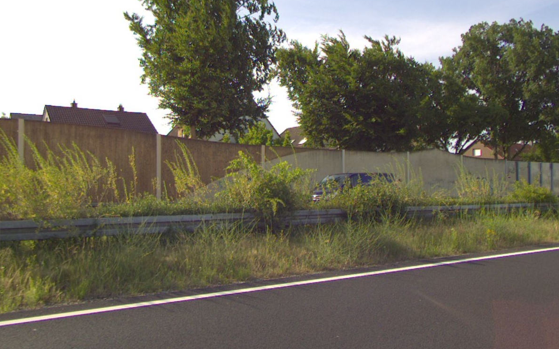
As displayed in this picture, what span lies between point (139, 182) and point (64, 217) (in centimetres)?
1389

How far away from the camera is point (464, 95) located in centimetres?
4485

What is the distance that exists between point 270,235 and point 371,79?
95.2ft

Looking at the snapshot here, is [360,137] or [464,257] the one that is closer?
[464,257]

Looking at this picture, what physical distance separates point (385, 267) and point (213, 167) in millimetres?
16321

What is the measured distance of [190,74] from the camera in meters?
25.9

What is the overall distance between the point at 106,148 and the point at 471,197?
14326 mm

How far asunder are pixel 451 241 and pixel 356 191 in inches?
90.0

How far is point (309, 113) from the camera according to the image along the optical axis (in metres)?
35.4

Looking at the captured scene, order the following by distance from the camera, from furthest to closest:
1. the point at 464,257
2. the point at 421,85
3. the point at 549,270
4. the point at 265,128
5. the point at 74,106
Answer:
1. the point at 265,128
2. the point at 74,106
3. the point at 421,85
4. the point at 464,257
5. the point at 549,270

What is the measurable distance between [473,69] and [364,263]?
45.0m

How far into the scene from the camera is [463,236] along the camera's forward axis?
36.1 feet

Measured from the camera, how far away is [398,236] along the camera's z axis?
384 inches

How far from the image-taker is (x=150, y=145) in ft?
69.1

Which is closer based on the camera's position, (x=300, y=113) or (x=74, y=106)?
(x=300, y=113)

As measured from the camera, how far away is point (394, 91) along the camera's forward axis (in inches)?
1345

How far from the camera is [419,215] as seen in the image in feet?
40.5

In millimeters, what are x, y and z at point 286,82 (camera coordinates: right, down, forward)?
(508, -7663, 40500)

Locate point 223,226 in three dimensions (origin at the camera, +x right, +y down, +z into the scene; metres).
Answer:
(-1.12, 0.98, 9.12)

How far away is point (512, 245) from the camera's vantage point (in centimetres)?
1059

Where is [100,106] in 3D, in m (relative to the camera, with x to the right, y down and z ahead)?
(-17.55, -6.40, 43.78)

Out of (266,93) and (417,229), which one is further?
(266,93)

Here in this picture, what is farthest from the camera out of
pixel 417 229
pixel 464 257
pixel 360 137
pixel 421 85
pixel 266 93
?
pixel 421 85
